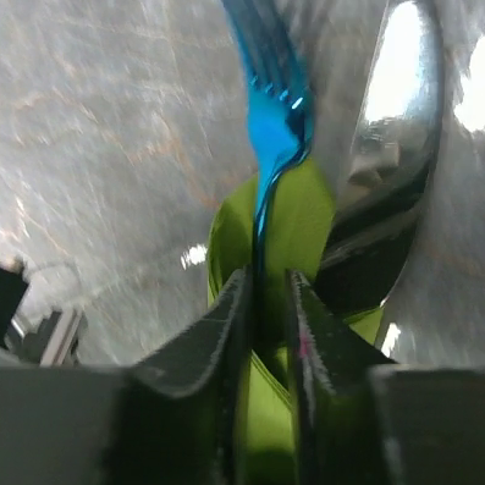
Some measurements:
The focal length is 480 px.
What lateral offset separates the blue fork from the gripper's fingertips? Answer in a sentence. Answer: The sideways correction needed to align the end effector with the blue fork is 2 mm to the right.
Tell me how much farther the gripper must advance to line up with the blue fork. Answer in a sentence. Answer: Only counting the approach direction, the blue fork is forward of the fingertip plane by 29 mm.
